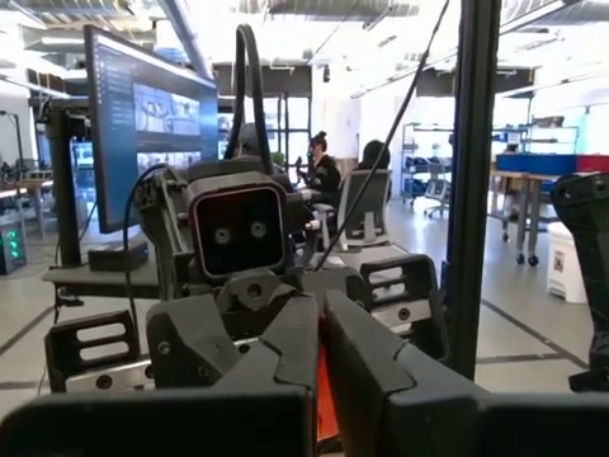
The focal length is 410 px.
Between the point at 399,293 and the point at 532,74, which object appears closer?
the point at 399,293

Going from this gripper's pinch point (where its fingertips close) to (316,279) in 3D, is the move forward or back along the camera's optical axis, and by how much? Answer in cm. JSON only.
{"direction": "forward", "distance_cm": 7.5}

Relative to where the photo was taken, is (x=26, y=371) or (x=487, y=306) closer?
(x=26, y=371)

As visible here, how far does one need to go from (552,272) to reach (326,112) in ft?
10.644

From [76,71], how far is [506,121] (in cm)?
572.0

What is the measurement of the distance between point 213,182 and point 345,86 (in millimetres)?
5613

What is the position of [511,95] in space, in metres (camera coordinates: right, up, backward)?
(2.671, 1.715, -5.459)

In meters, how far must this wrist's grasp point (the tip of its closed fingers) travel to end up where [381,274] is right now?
0.120

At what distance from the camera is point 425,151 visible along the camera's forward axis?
217.22 inches

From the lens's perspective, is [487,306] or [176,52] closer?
[487,306]

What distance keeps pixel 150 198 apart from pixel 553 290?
162.32 inches

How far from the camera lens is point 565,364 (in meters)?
2.588

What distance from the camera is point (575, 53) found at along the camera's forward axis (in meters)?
5.165

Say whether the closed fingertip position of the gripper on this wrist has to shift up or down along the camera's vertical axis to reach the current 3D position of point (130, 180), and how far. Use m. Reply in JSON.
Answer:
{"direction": "up", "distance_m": 0.132}

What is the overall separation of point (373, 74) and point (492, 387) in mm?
4220

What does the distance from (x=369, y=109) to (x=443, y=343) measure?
18.219 ft

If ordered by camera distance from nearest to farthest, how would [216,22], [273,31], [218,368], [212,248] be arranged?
[218,368] → [212,248] → [216,22] → [273,31]

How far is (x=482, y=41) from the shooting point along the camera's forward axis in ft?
1.560

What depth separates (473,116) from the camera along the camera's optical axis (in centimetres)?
49.5

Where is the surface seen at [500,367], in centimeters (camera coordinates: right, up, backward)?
(118.4, -84.3, -254.2)

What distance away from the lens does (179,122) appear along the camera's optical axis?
45.91 inches

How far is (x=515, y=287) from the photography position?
386.3cm

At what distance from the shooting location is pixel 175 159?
115.5 cm

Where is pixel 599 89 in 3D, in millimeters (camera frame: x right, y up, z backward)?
(3469, 1639, -5030)

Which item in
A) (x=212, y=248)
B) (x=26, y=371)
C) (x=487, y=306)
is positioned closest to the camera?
(x=212, y=248)

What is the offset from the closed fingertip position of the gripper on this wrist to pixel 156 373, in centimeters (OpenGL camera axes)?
(-6.3, -3.8, -5.1)

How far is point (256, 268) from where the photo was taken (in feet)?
0.695
